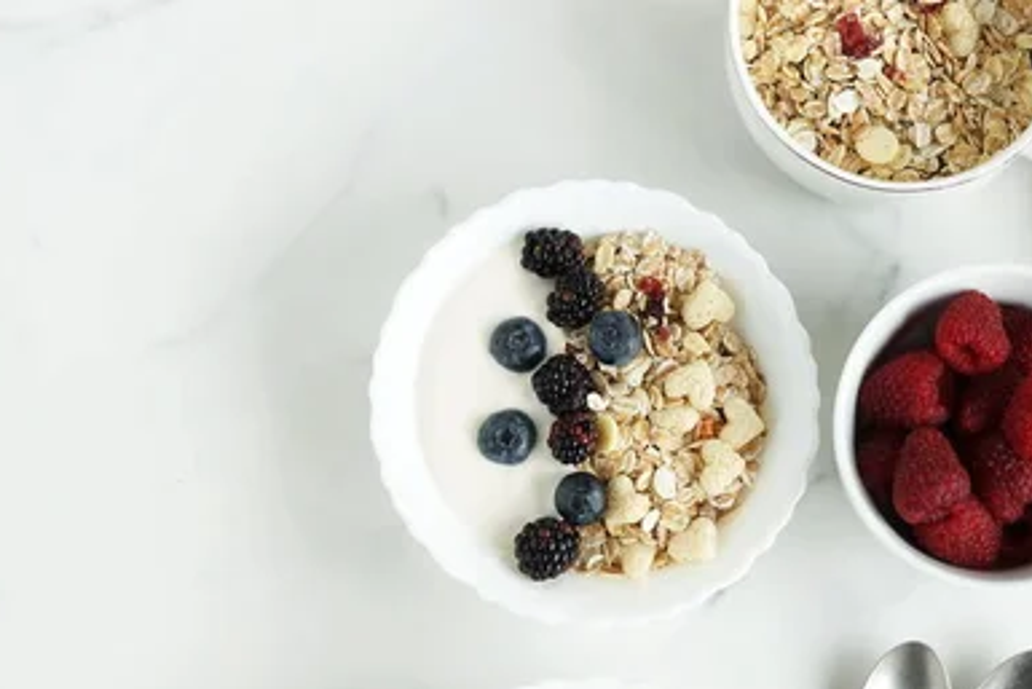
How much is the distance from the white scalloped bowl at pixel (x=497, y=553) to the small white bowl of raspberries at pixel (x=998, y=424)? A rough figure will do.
Somewhere around 153 mm.
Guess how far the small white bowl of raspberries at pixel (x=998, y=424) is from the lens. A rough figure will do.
I'd say 775 mm.
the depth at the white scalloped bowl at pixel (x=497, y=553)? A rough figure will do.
Somewhere near 797 mm.
